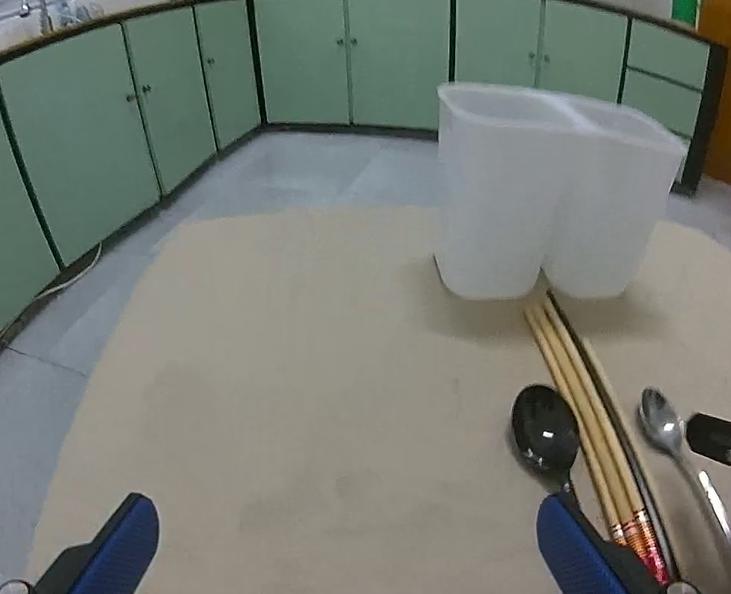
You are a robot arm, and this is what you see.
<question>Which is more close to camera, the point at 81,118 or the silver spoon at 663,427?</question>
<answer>The silver spoon at 663,427</answer>
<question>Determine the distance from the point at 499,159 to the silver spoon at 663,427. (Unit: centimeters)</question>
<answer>16.5 centimeters</answer>
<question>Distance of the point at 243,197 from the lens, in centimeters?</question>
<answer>163.1 centimeters</answer>
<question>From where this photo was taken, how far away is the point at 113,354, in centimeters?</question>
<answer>26.5 centimeters</answer>
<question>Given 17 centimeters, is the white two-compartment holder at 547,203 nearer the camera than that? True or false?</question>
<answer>False</answer>
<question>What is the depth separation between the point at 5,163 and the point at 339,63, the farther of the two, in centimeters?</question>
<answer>103.2 centimeters</answer>
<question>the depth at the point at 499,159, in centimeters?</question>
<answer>22.4 centimeters</answer>
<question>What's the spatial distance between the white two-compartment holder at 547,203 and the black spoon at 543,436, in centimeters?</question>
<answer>13.2 centimeters</answer>
